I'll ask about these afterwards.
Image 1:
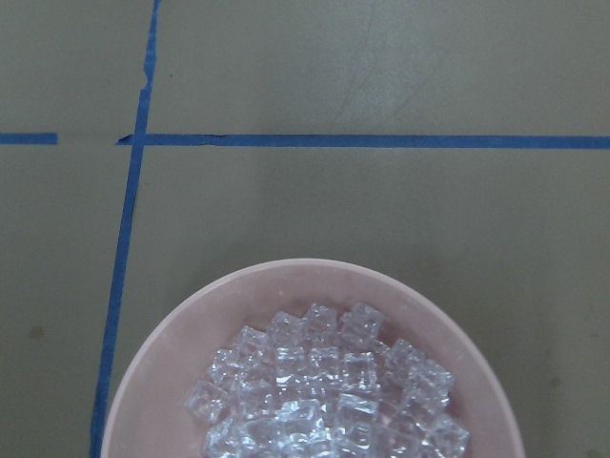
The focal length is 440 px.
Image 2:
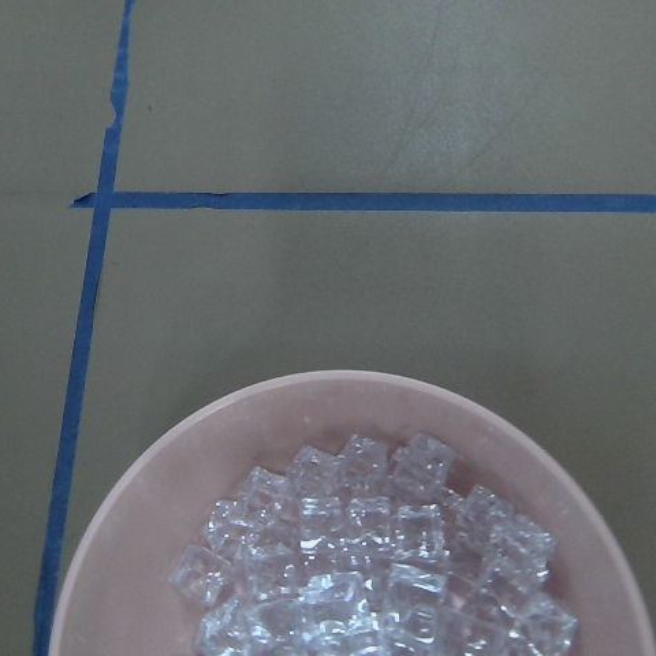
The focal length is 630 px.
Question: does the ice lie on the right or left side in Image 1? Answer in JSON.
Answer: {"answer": "left"}

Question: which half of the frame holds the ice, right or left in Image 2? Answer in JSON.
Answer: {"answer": "left"}

